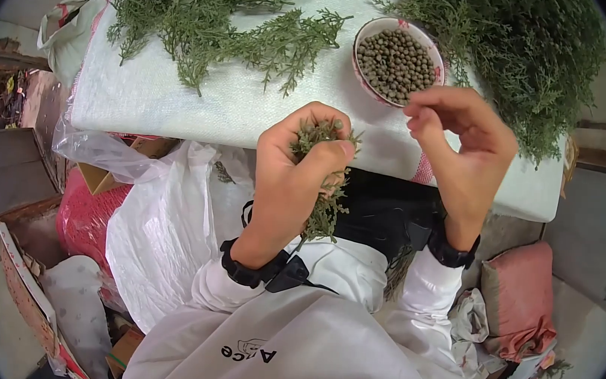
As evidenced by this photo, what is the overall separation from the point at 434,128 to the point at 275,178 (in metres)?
0.13

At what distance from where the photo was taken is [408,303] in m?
0.31

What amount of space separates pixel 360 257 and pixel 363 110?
28.1cm

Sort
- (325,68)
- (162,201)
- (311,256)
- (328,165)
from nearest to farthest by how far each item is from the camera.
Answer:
1. (328,165)
2. (325,68)
3. (311,256)
4. (162,201)

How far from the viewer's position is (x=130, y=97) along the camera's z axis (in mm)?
241

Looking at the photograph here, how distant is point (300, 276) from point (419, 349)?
20.2cm

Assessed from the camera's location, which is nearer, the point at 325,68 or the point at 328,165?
the point at 328,165

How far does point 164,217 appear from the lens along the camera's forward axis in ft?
1.48

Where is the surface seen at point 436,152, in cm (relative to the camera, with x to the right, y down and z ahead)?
(9.7, -2.8, 14.6)

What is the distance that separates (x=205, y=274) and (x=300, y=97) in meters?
0.26

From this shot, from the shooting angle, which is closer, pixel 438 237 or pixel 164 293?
pixel 438 237

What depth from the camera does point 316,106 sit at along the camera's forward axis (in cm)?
17.6

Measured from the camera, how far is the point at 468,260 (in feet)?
0.63

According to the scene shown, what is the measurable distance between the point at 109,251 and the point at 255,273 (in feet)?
1.44

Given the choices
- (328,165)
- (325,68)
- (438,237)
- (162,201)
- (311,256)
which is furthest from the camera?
(162,201)

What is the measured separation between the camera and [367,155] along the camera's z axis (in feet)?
0.91

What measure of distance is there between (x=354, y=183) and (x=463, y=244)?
1.322 ft

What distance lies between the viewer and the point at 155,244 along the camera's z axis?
44.3 centimetres

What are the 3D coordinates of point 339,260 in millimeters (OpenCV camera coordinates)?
(66, 127, 398)

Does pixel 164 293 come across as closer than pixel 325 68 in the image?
No

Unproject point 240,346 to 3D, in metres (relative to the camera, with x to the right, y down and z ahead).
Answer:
(-0.067, 0.169, 0.200)

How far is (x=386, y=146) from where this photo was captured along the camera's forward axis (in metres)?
0.27

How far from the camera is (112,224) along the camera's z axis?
16.45 inches
